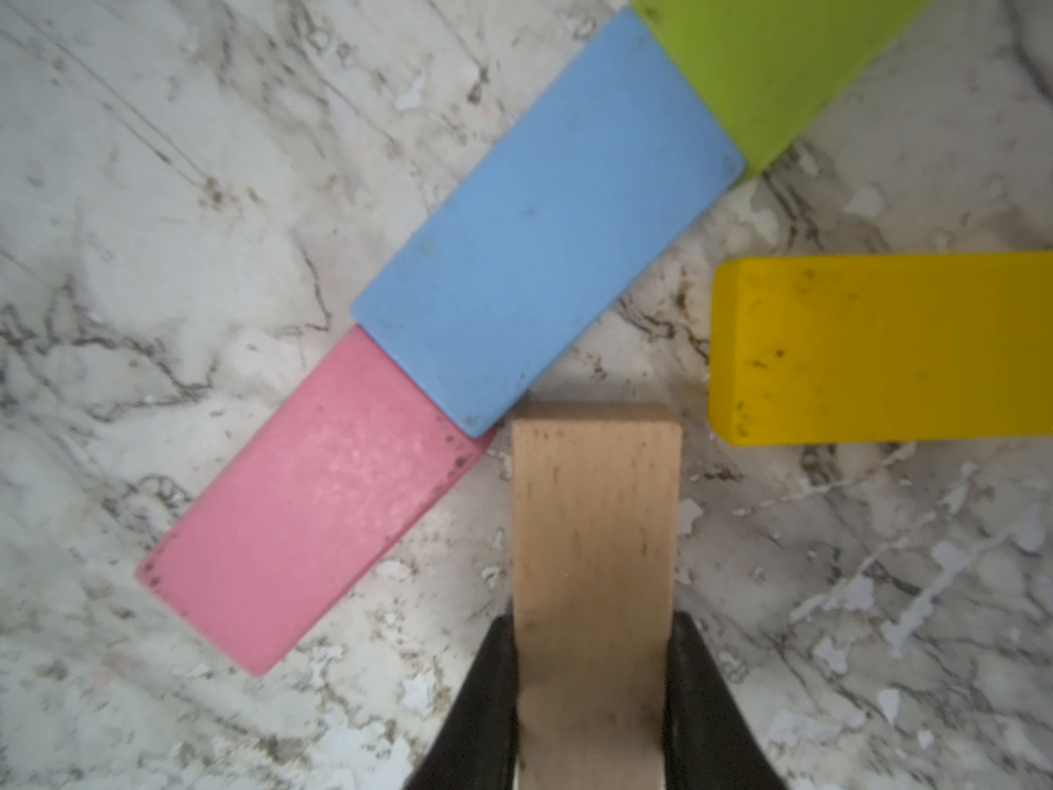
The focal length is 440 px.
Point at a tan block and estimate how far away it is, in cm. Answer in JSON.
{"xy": [595, 506], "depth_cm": 7.6}
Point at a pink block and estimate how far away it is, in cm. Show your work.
Pixel: (315, 500)
Opposite edges: (199, 632), (419, 389)
Apparent size = √((419 − 199)² + (632 − 389)²) = 328 px
True size ≈ 5.9 cm
Depth = focal length × true size / apparent size = 440 × 5.9 / 328 = 7.9 cm
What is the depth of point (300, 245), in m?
0.082
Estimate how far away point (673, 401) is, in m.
0.090
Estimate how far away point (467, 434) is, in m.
0.075
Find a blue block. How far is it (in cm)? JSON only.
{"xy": [547, 274], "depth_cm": 7.0}
